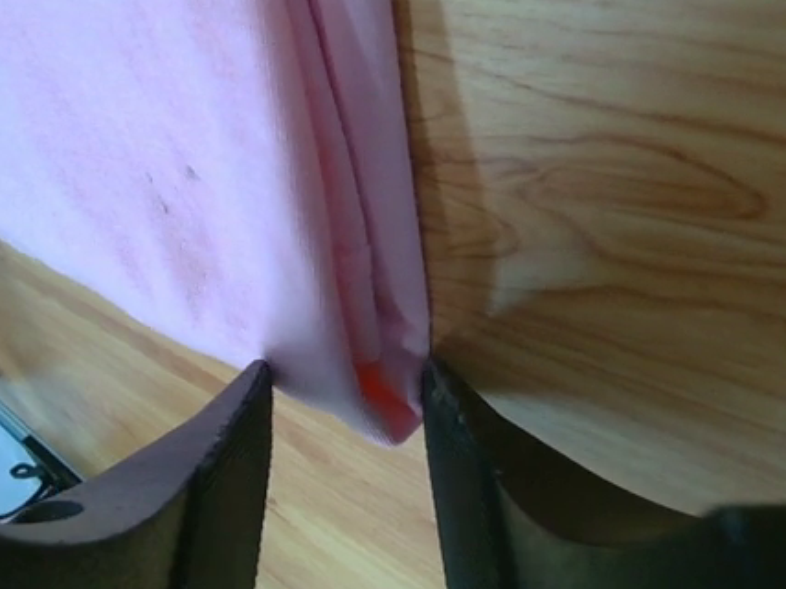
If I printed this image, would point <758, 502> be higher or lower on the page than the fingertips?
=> lower
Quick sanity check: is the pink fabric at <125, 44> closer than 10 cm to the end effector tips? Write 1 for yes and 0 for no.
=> 1
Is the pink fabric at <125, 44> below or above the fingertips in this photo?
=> above
